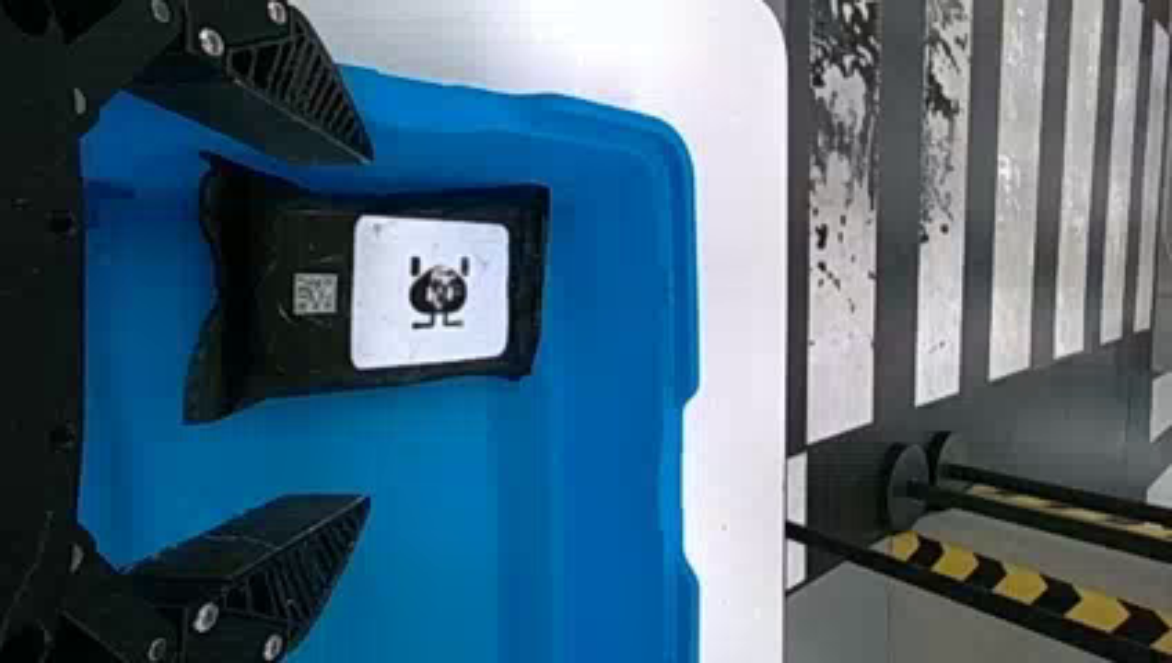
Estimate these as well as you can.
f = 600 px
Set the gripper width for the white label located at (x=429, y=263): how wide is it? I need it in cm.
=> 6.2 cm
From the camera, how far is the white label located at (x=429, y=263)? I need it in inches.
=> 9.1 in
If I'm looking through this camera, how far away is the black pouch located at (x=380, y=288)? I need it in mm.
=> 220 mm
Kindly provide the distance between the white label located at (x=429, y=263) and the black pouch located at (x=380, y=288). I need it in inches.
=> 0.8 in
